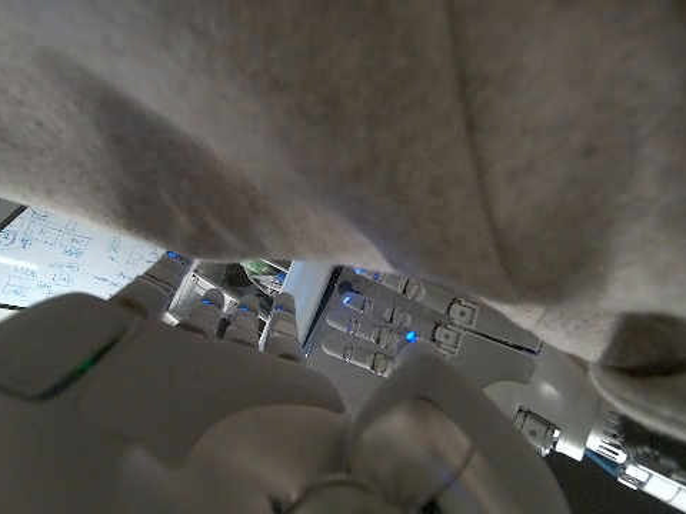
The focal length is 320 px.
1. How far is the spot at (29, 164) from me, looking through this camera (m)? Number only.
0.096
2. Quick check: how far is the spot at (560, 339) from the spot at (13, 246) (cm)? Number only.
199.5
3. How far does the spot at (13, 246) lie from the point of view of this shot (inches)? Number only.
50.6
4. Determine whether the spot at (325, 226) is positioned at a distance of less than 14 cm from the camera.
Yes
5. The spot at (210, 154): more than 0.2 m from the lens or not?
No
